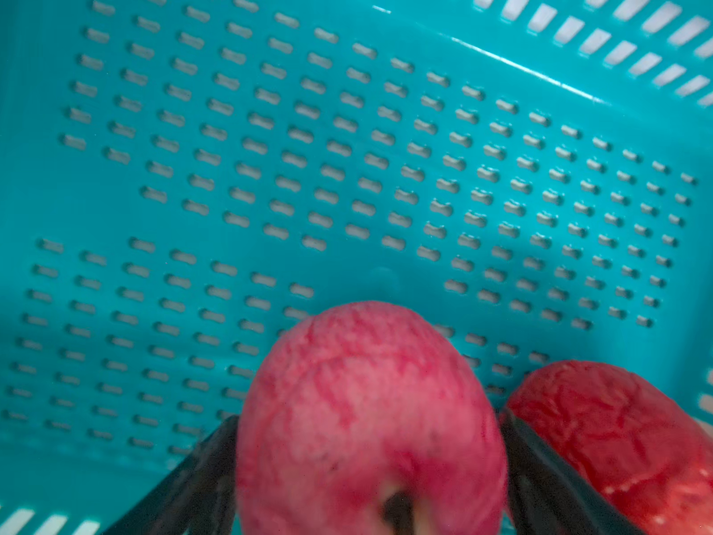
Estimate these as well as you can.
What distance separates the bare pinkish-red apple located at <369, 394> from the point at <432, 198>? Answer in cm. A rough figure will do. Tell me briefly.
Estimated: 8 cm.
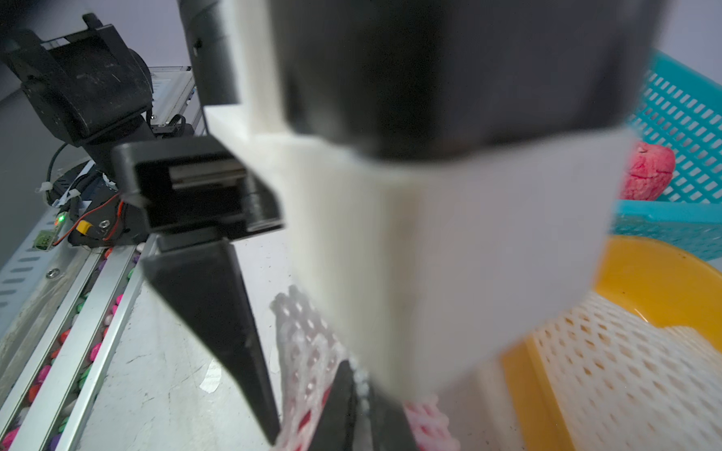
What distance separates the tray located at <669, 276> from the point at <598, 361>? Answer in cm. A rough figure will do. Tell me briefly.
Estimated: 14 cm.
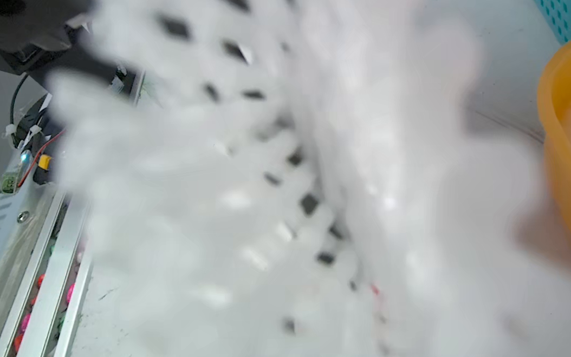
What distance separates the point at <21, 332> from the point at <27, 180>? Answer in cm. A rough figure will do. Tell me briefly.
Estimated: 14 cm.
